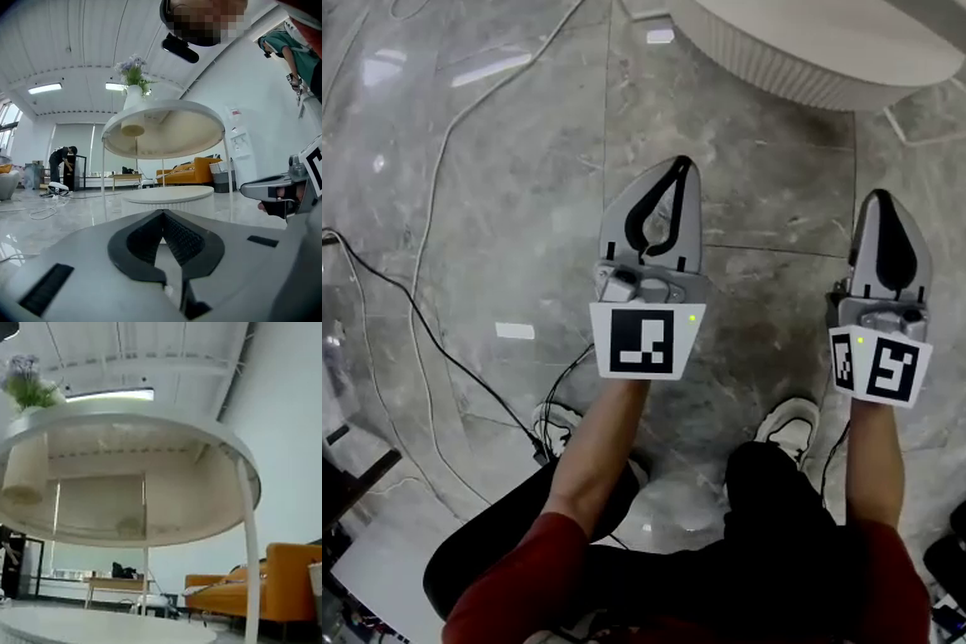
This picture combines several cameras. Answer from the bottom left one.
Does the spot at (113, 420) sit beyond the 2ft mark from the camera? Return a boolean.
false
farther from camera: the spot at (126, 373) or the spot at (91, 572)?
The spot at (91, 572) lies farther out.
Tell me the distance between the camera and the spot at (123, 391). Answer in feet.
About 8.3ft from the camera.
What's the depth to the spot at (216, 560), in feet?
Roughly 10.5ft.
